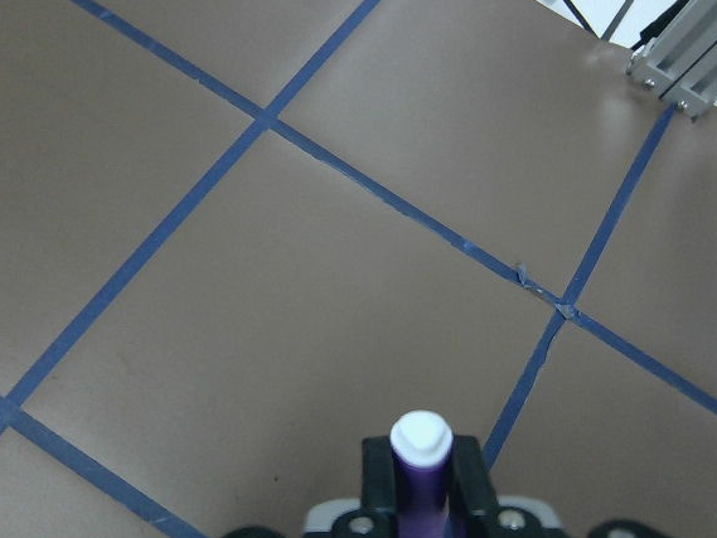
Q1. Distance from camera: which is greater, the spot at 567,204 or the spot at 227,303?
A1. the spot at 567,204

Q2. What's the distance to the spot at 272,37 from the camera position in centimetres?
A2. 43.9 cm

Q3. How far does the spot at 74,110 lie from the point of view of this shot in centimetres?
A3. 39.3 cm

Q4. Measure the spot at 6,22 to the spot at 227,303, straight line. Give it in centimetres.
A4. 25.6 cm

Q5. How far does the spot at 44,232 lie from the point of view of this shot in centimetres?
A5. 36.1 cm

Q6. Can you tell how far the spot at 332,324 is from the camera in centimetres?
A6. 36.9 cm

